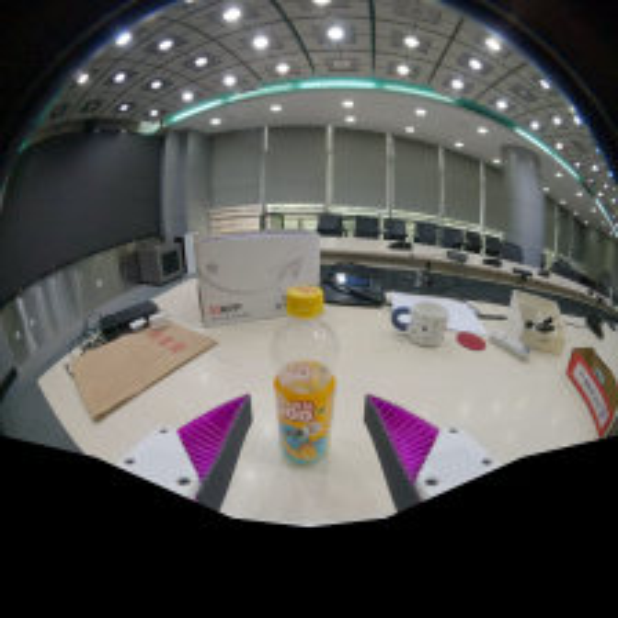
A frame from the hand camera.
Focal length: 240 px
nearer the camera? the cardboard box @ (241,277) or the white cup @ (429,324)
the white cup
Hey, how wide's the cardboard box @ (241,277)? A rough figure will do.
0.30m
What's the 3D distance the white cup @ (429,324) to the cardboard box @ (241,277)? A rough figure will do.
0.44m
